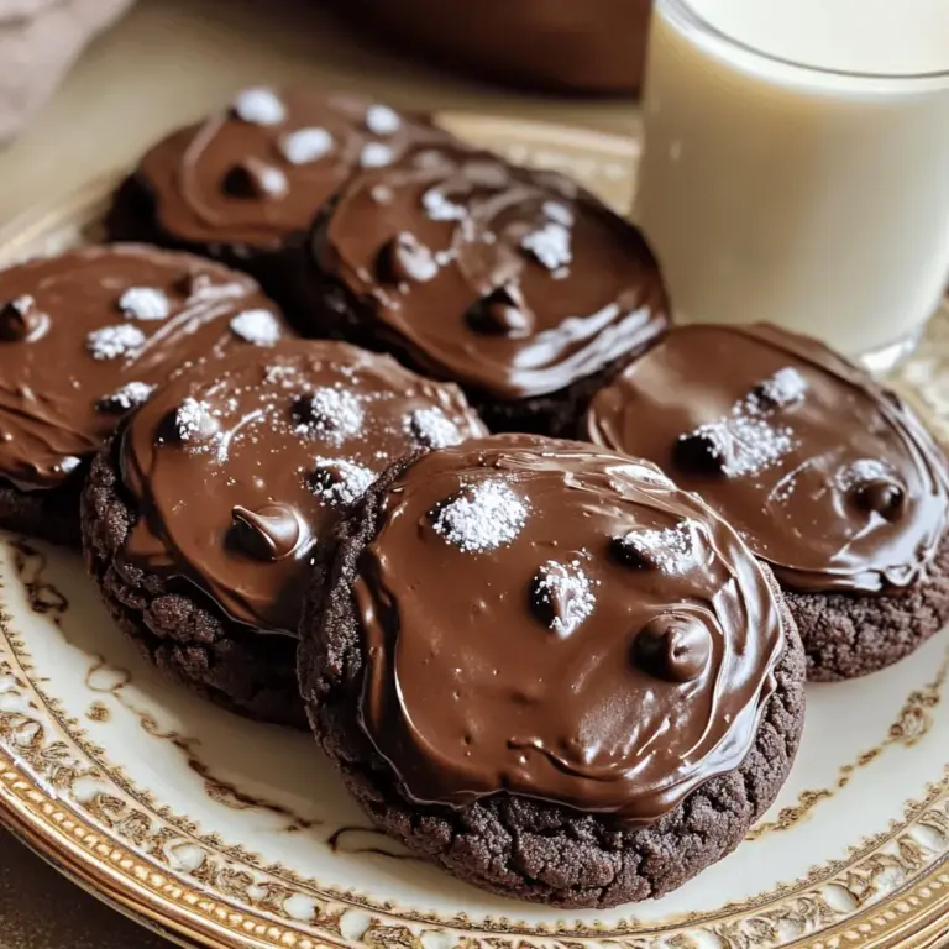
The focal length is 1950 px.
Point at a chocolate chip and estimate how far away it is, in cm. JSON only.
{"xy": [672, 648], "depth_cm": 28.3}
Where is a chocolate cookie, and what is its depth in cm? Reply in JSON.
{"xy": [552, 672], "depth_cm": 28.5}
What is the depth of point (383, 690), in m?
0.283
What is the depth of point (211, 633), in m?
0.305
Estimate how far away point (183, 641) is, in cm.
30.7
